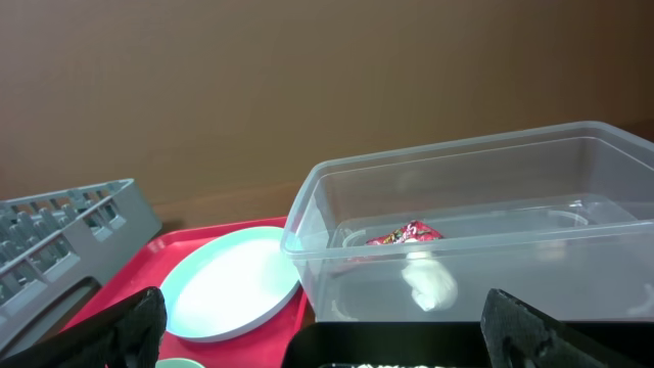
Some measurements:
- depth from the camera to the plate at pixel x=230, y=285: 39.9 centimetres
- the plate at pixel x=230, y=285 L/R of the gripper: left
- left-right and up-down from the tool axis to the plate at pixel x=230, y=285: 11.4 centimetres left and 20.7 centimetres down
